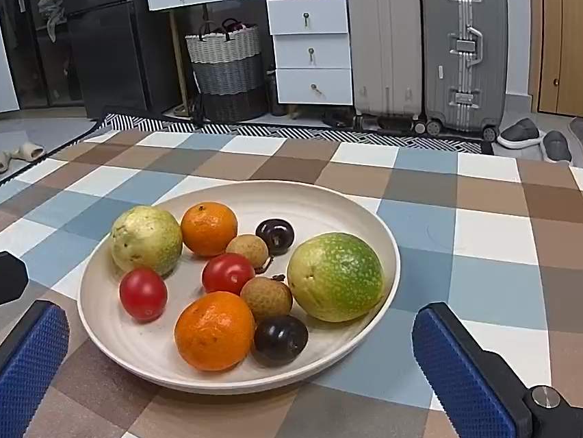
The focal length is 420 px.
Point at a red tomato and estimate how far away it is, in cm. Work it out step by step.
Location: (143, 293)
Opposite edges: (125, 275), (162, 313)
Size in the image = sqrt((162 - 125)^2 + (313 - 275)^2) = 53 px
Physical size: about 3.1 cm
Distance from the camera = focal length * physical size / size in the image = 420 * 3.1 / 53 = 24.6 cm
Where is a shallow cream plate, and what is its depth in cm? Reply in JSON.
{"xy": [135, 346], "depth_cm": 22.3}
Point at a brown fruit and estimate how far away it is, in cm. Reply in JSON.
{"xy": [268, 297], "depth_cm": 21.8}
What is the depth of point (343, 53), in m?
1.699
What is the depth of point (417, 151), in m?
0.422
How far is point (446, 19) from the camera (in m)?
1.394
